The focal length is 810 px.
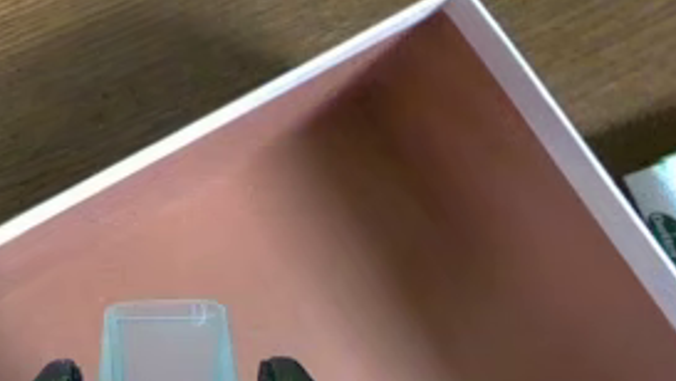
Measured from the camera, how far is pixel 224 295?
26.9 centimetres

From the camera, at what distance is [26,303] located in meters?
0.251

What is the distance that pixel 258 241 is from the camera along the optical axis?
27.6cm

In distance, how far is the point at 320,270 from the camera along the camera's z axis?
11.00 inches

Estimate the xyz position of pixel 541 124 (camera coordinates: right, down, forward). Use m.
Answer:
(0.049, -0.017, 0.214)

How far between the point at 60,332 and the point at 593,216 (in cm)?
16.0

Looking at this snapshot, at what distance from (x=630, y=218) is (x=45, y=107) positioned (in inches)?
7.20

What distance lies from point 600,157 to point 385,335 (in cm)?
10.6

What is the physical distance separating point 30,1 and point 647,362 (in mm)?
224

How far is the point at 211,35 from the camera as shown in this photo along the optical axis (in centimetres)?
28.9

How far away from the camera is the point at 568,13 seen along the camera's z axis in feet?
1.077

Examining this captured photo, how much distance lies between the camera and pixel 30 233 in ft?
0.612

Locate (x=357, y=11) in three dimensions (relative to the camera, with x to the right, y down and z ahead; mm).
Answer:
(7, -68, 306)

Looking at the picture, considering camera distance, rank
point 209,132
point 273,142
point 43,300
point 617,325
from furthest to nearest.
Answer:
point 273,142, point 43,300, point 617,325, point 209,132

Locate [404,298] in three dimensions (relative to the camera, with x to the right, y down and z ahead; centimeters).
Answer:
(2.1, 3.6, 28.5)

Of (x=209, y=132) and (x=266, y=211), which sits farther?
(x=266, y=211)

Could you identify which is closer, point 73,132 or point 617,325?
point 617,325

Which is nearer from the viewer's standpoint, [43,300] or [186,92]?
[43,300]

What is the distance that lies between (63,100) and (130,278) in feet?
0.220

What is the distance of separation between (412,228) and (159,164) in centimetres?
11.7

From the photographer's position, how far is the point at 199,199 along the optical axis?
273 millimetres

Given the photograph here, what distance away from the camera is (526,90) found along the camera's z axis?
0.211 meters

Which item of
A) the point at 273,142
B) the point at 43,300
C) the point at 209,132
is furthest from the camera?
the point at 273,142
